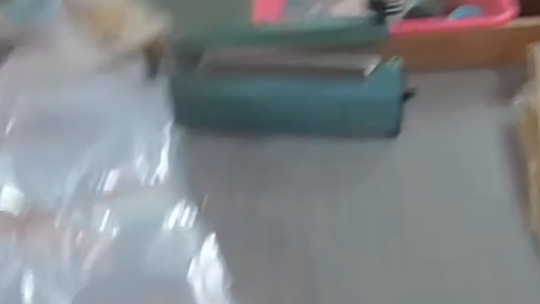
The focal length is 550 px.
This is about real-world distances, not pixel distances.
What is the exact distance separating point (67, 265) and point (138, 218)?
7.3 centimetres

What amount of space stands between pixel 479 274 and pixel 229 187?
298 millimetres

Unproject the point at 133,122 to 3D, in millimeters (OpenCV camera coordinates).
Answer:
(-152, -33, 642)

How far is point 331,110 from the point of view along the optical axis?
0.695 meters

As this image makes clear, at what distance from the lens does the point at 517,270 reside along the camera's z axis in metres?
0.543

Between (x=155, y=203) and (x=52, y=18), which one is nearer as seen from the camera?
(x=155, y=203)

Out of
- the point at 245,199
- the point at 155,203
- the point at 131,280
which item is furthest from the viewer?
the point at 245,199

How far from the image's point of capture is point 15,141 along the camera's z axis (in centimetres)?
63.7

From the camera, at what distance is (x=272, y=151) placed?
703mm

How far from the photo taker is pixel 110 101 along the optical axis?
67.7 cm

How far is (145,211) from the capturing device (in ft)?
1.802

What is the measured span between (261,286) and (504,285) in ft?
0.805

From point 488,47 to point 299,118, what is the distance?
308 mm

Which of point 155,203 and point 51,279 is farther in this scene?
point 155,203

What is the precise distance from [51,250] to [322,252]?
263 mm

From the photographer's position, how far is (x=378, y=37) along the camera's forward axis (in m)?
0.636

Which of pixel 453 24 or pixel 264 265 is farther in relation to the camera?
pixel 453 24

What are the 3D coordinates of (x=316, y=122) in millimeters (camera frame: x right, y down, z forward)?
(60, -37, 705)

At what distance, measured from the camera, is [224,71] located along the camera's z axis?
2.283ft

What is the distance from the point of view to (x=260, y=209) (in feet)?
2.113

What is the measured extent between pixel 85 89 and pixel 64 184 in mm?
152

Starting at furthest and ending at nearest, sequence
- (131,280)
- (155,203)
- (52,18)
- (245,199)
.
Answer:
(52,18) > (245,199) > (155,203) > (131,280)

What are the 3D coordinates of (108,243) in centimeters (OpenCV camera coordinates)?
(-14.7, 8.3, 52.4)
